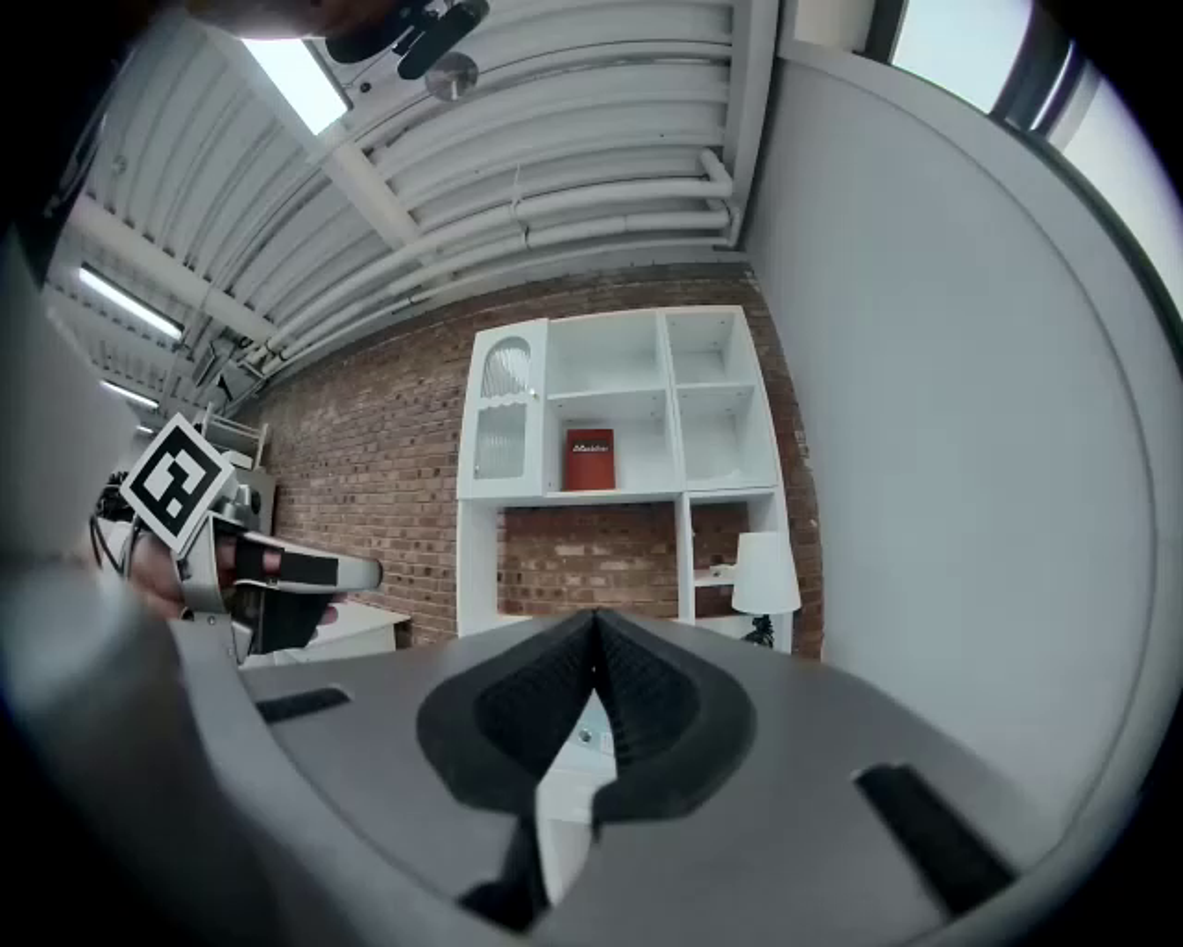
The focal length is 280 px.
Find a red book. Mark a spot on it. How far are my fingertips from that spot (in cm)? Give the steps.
Where the fingertips would meet: at (580, 605), depth ≈ 10.7 cm
Red book: at (586, 461), depth ≈ 100.3 cm
Forward = object depth - fingertip depth = 100.3 - 10.7 = 89.6 cm
Right of the fingertips ≈ -3.3 cm
Down from the fingertips ≈ -9.7 cm
Distance = sqrt(forward^2 + right^2 + down^2) = sqrt(89.6^2 + (-3.3)^2 + (-9.7)^2) = 90.2 cm
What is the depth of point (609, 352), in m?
1.101
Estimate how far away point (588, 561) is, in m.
1.071
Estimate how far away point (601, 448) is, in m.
1.010
